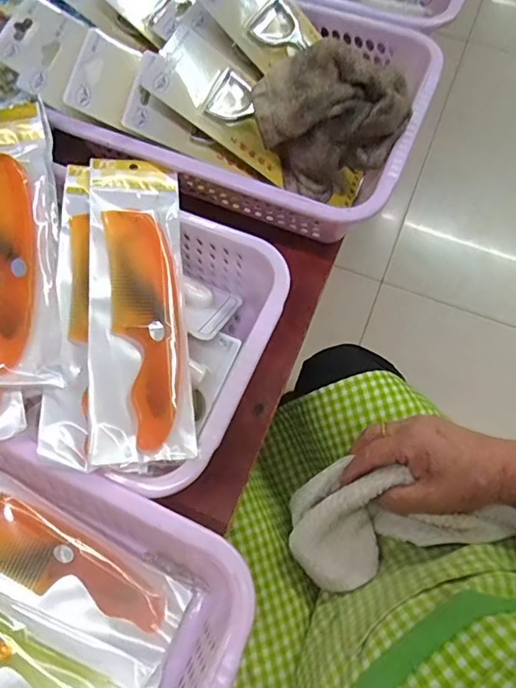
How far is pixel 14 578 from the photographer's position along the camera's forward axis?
36.6 centimetres

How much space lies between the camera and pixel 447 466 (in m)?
0.37

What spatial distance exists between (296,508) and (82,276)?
27.0 centimetres

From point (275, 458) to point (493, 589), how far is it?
25.2cm

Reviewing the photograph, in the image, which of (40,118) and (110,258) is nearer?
(110,258)

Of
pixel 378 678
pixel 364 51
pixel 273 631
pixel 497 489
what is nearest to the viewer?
pixel 378 678

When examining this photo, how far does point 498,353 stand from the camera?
103.1cm

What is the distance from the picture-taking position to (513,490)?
35.9 centimetres

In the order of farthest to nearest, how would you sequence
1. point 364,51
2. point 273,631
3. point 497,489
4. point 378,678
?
point 364,51
point 273,631
point 497,489
point 378,678

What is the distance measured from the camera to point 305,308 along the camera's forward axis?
0.48 metres

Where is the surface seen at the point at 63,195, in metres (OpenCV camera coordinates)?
(-0.164, -0.126, 0.413)

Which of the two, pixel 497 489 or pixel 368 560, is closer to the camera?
pixel 497 489

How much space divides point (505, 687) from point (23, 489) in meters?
0.34

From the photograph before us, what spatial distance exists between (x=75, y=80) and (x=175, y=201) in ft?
0.49

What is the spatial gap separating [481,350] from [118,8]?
89.7cm

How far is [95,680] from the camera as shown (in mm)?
342

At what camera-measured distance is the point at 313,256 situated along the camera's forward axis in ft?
1.65

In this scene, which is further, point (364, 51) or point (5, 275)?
point (364, 51)

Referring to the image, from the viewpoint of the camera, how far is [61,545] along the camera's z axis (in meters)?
0.38

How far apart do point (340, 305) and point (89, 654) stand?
900 millimetres

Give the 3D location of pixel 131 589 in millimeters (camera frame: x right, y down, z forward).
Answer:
(-93, 179, 358)

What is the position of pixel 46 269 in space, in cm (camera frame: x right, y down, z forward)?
(-15.9, -5.6, 36.7)

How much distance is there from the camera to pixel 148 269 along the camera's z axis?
1.278ft
